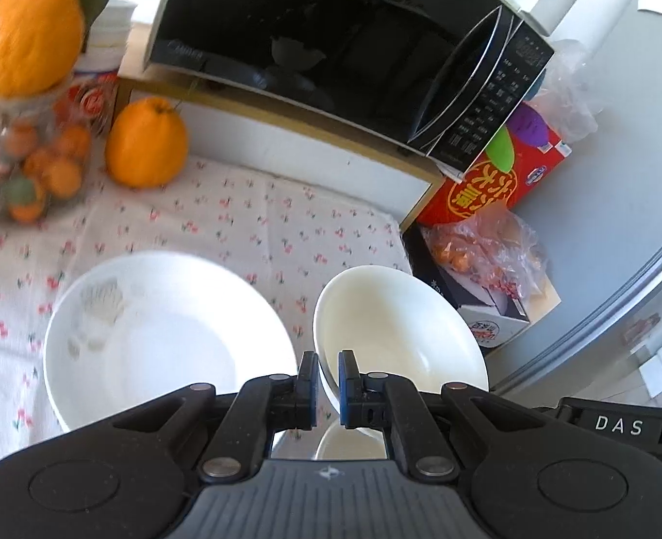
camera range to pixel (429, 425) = 7.3 centimeters
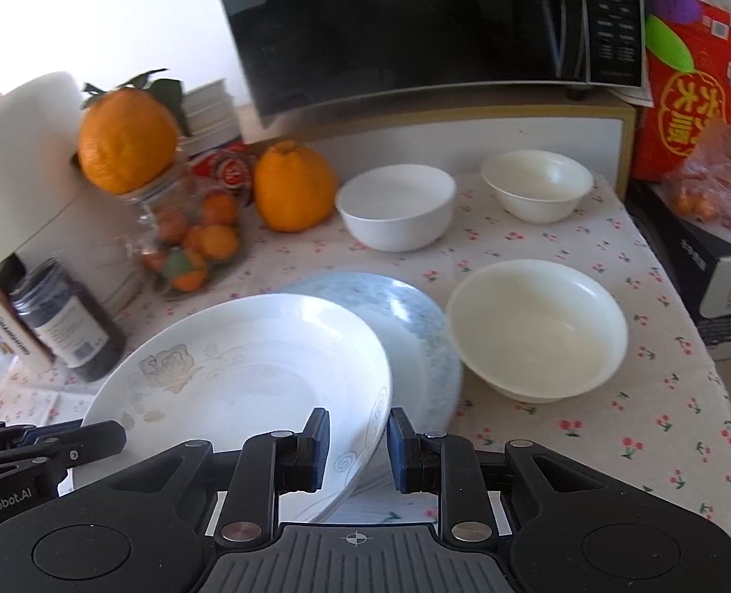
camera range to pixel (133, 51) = 48.5 centimeters
